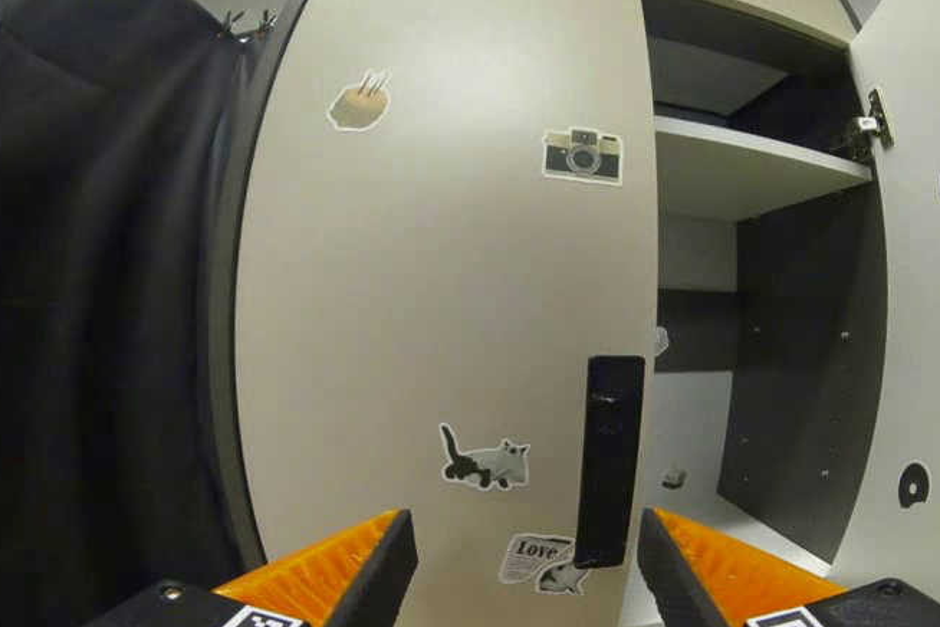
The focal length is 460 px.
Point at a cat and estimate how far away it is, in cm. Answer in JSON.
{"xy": [485, 462], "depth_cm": 25.6}
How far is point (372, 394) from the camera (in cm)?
24.7
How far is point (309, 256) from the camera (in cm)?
24.1
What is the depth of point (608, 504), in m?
0.23
